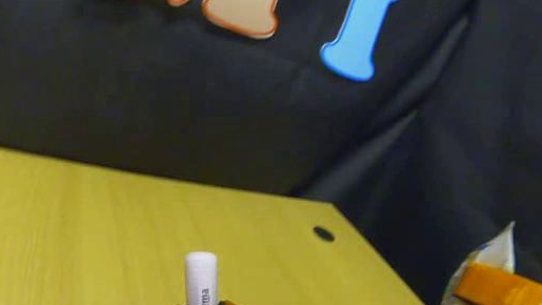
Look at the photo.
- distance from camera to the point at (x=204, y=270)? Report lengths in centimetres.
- 12.2 cm
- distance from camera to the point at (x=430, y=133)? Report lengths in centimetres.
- 90.4 cm
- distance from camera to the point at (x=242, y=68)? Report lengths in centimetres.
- 56.1 cm
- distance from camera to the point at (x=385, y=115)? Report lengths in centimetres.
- 82.8 cm
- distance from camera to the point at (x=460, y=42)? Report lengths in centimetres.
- 82.6 cm
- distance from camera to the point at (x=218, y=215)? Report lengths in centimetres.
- 60.5 cm
